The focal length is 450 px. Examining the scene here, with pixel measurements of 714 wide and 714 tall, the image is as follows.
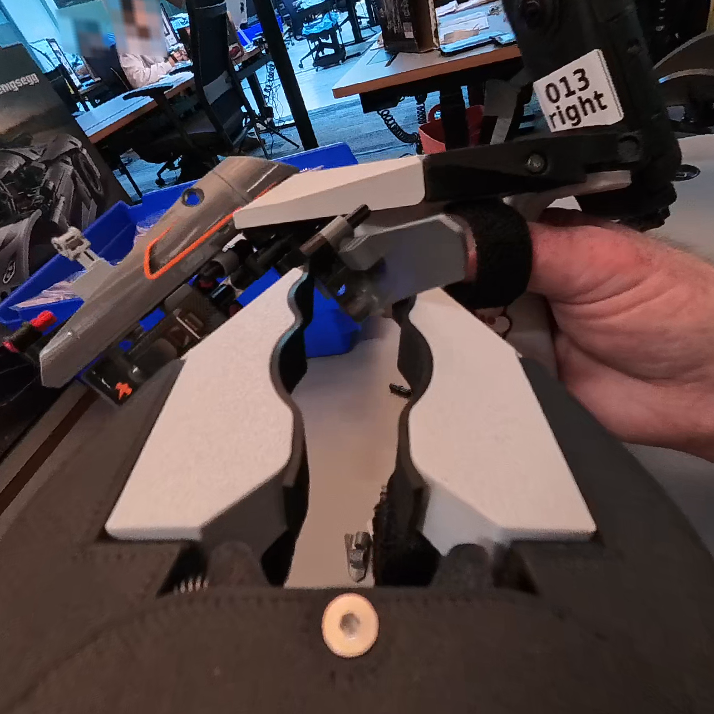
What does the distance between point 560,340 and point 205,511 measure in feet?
0.558

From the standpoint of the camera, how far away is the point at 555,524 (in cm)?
6.6

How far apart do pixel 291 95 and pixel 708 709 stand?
1547 millimetres

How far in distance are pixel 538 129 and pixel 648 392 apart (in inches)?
75.74

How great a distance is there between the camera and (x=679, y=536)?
0.065 metres

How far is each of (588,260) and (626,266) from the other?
13 millimetres

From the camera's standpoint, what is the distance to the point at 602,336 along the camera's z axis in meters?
0.166

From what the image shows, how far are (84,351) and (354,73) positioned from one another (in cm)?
173.7

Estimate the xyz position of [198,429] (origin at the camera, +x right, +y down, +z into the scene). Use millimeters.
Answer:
(-28, 12, 79)

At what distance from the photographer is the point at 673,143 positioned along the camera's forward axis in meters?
0.181

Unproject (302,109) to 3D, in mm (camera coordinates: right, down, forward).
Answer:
(-174, -792, 1342)

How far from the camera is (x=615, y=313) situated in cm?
16.0

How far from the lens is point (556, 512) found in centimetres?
6.7

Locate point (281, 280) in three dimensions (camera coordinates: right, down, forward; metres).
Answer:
(-0.020, -0.022, 0.119)

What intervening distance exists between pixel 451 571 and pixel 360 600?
0.043 feet

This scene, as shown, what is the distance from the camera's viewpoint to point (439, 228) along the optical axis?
0.137 meters

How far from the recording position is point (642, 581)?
0.060m

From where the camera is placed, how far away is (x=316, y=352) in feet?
1.182
